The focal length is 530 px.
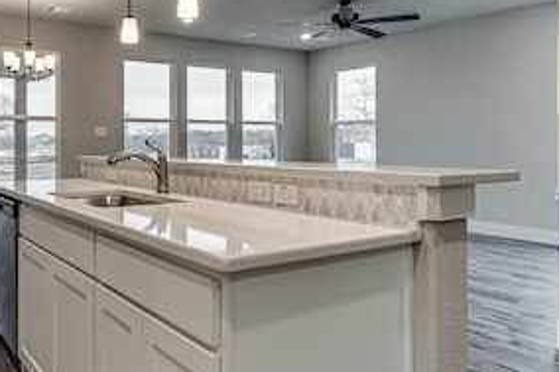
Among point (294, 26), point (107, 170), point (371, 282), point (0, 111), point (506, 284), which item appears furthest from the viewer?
point (294, 26)

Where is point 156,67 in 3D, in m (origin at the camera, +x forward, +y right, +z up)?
(7.37, -1.80, 1.70)

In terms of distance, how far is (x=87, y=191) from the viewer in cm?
246

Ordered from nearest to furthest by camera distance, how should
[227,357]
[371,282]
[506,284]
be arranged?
[227,357] → [371,282] → [506,284]

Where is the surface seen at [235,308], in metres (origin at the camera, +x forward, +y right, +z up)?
(1.16, -0.11, -0.26)

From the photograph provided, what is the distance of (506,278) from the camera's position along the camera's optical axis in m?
5.11

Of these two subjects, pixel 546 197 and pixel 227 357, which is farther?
pixel 546 197

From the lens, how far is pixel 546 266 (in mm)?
5625

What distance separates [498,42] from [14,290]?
6397 mm

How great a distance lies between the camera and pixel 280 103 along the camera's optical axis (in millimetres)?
9004

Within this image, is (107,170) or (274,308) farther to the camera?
(107,170)

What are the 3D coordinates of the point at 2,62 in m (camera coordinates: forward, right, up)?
(5.68, -3.27, 1.47)

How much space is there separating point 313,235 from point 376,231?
0.62 feet

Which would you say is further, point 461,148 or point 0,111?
point 461,148

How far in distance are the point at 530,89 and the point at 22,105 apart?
597cm

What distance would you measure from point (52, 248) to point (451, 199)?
145 cm

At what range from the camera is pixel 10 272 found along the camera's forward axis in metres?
2.50

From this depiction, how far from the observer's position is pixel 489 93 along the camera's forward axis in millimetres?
7166

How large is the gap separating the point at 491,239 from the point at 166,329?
6.38 meters

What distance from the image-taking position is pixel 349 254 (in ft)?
4.61

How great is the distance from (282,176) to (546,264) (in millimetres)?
4520

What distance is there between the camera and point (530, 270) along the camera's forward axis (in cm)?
544

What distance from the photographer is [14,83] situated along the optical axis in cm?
593
